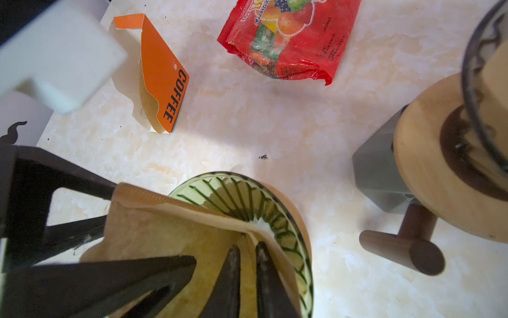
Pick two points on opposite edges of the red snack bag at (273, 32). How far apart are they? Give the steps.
True span: about 18.3 cm
Opposite edges: (223, 26), (346, 42)
Span in the image = sqrt((346 - 223)^2 + (42 - 26)^2) = 124 px
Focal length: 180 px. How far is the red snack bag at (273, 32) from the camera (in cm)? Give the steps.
Depth = focal length * true span / span in the image = 180 * 18.3 / 124 = 26.6 cm
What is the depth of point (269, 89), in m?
0.28
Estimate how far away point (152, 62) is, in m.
0.25
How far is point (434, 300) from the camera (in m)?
0.17
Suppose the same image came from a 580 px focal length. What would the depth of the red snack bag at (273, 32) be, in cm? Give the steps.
Depth = focal length * true span / span in the image = 580 * 18.3 / 124 = 85.6 cm
